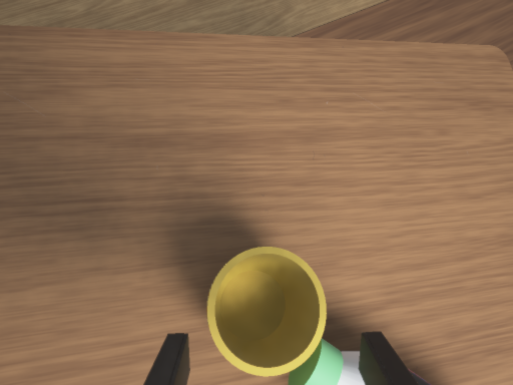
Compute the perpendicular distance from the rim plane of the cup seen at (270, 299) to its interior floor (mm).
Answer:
41
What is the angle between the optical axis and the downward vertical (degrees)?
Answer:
20
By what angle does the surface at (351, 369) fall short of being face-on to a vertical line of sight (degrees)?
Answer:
47
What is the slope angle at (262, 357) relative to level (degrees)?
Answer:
84
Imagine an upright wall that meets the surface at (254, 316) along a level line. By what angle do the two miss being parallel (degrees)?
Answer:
90
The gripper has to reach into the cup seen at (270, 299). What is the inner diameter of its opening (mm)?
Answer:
52
